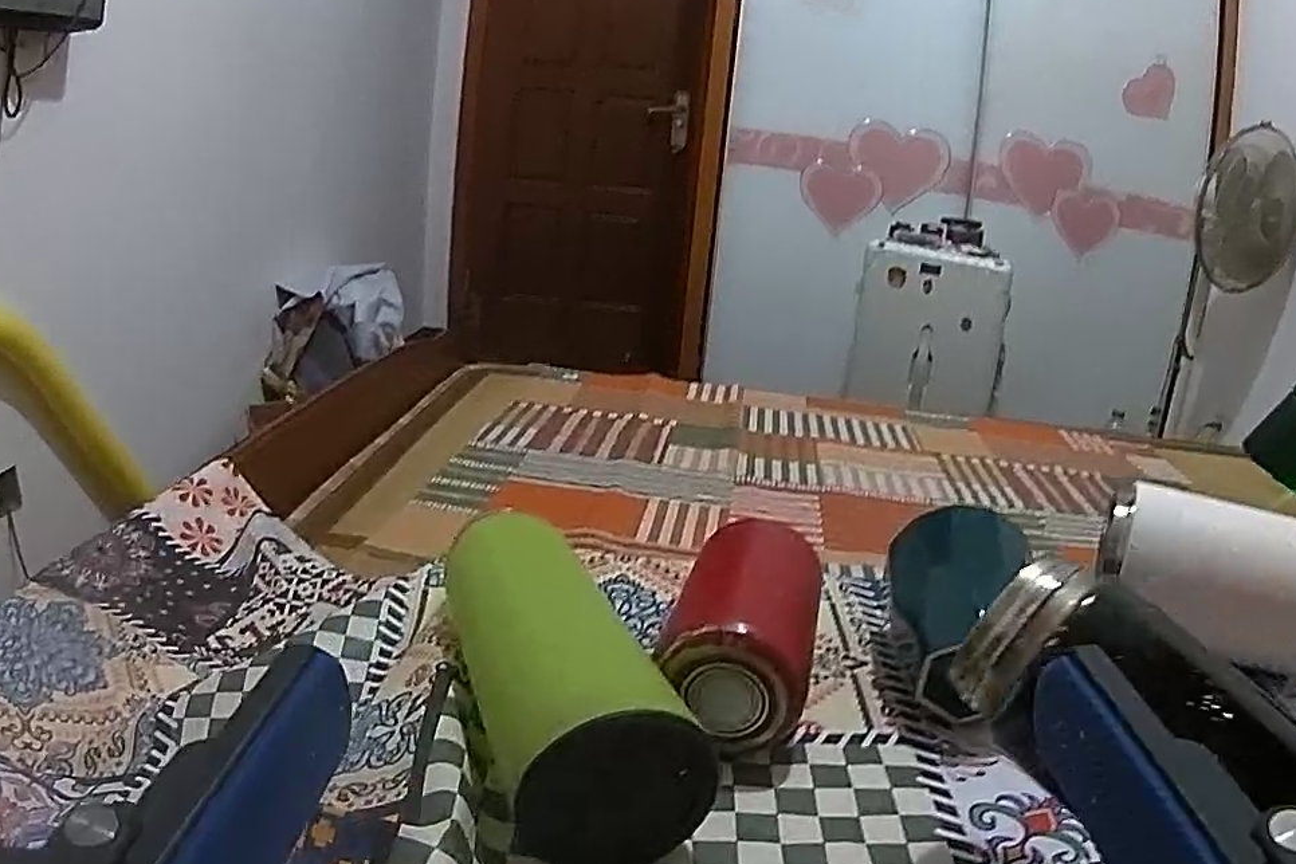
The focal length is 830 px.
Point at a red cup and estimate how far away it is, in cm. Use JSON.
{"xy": [747, 627], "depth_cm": 28.8}
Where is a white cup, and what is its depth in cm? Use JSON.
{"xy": [1230, 573], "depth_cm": 34.1}
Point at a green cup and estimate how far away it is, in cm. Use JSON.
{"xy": [573, 694], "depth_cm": 23.0}
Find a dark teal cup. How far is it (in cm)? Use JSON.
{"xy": [949, 600], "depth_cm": 32.8}
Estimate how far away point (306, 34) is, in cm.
174.1
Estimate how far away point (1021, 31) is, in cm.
202.6
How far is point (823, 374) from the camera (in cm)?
235.5
